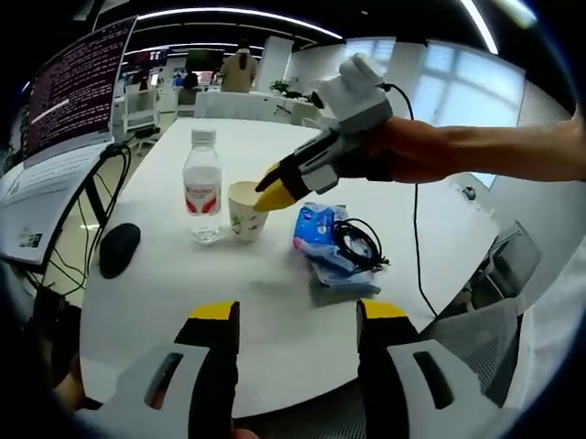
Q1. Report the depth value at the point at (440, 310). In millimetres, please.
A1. 271 mm from the camera.

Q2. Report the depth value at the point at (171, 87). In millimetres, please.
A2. 2976 mm from the camera.

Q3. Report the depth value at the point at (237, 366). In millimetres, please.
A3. 158 mm from the camera.

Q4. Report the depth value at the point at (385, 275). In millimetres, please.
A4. 321 mm from the camera.

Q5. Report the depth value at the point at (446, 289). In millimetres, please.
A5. 318 mm from the camera.

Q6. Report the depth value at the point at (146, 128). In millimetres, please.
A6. 1807 mm from the camera.

